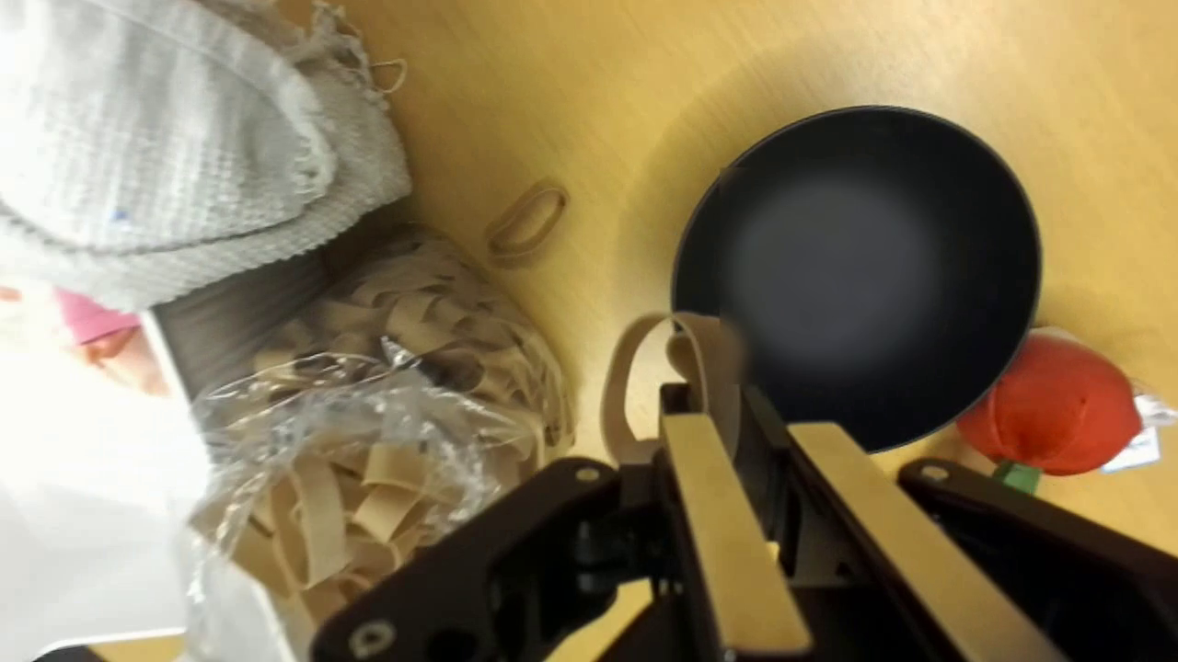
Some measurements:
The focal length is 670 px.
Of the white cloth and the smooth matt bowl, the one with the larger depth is the smooth matt bowl.
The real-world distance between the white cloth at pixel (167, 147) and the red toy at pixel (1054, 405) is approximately 40.3 cm.
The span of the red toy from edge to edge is 6.5 cm.
